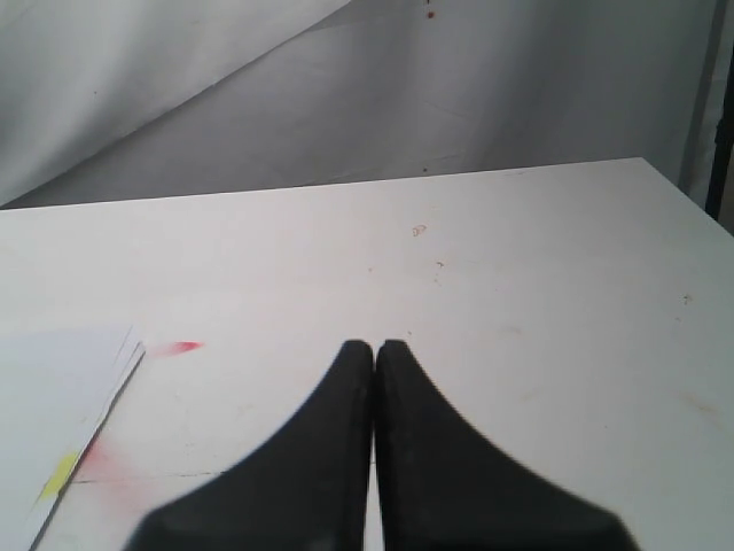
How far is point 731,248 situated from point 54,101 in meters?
0.905

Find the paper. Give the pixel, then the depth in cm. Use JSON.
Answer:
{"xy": [52, 396], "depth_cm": 40.0}

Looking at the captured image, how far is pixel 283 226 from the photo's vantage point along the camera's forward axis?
604 millimetres

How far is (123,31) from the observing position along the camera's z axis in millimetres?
823

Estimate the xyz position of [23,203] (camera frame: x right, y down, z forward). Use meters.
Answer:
(-0.576, -0.082, 0.961)

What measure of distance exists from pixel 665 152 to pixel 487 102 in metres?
0.323

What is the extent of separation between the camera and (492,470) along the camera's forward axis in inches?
2.69

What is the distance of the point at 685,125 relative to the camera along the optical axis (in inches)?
37.21

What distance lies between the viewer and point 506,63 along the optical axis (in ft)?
2.914

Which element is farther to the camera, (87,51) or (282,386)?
(87,51)

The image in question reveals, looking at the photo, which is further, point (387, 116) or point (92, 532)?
point (387, 116)

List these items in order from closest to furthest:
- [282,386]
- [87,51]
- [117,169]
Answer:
1. [282,386]
2. [87,51]
3. [117,169]

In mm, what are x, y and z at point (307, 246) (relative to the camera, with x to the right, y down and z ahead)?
(-58, -6, 562)

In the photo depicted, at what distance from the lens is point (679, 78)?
0.906m

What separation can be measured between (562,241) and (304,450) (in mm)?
499

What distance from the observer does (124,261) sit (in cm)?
57.0

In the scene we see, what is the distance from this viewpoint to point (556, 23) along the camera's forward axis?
860mm

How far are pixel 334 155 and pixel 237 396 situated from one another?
0.627 metres
